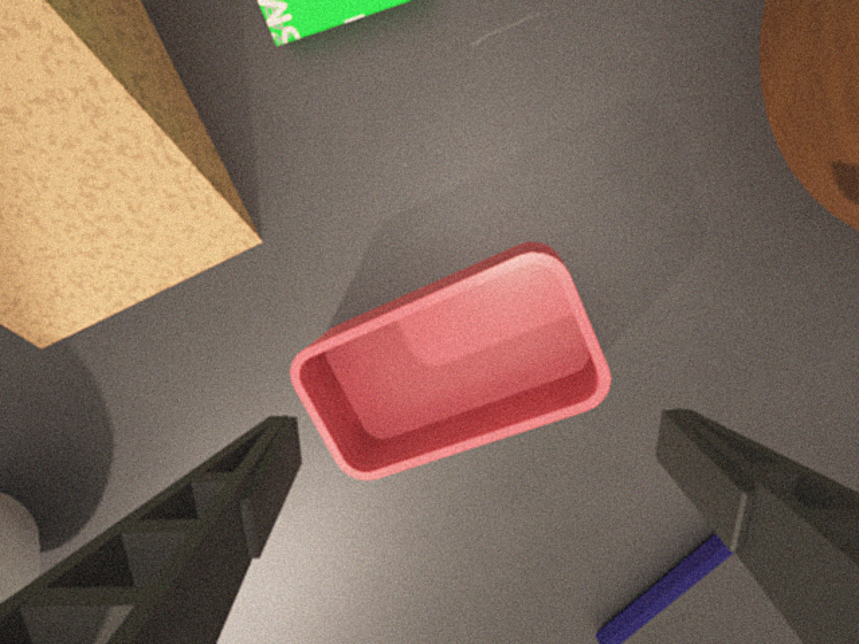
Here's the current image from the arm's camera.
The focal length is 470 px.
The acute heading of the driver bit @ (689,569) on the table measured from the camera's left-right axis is 57 deg.
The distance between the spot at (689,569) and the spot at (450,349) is 0.12m.
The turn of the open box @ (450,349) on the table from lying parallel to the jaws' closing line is 25 deg.
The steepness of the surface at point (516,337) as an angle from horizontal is 0 deg.
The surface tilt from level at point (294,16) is 23 deg.
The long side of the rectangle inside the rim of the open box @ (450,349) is 0.09m.
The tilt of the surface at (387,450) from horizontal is 90 deg.
